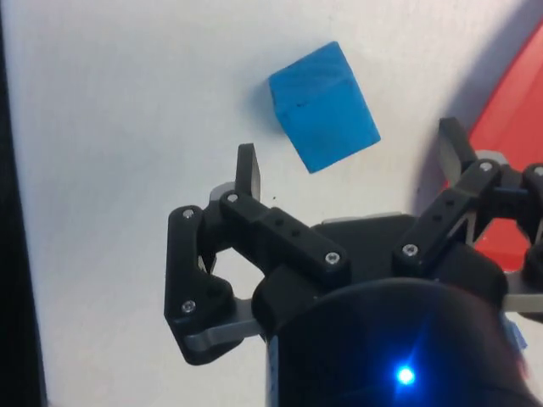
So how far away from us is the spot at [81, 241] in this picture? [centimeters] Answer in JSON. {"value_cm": 41.2}
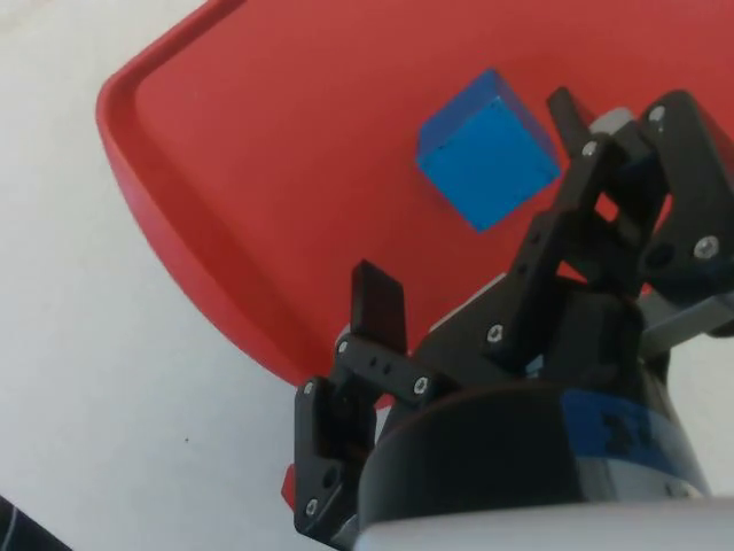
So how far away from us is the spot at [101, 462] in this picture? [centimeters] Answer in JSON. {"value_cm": 54.5}
